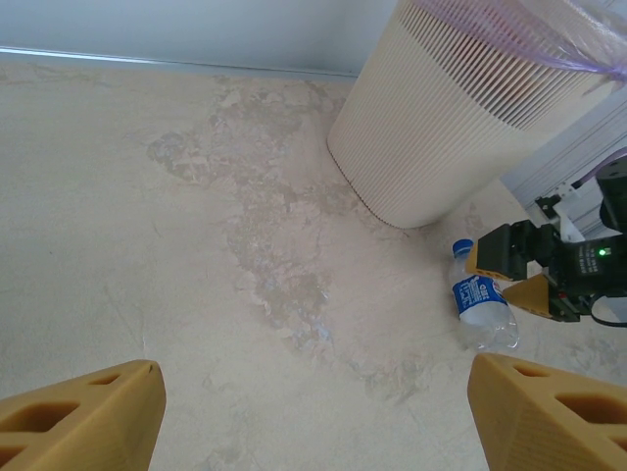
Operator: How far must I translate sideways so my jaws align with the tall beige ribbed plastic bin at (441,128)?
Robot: right 13.8 cm
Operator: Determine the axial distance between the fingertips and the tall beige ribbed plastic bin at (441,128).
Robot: approx. 34.8 cm
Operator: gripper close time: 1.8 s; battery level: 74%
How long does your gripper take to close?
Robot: 1.8 s
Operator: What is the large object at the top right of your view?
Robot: It is a cream-coloured ribbed bin with a thin bag over its rim.
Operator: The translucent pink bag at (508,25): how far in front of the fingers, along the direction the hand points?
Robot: approx. 30.6 cm
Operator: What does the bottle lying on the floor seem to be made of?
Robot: It seems to be made of clear plastic.
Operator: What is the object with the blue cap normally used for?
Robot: It is normally used for holding drinking water.
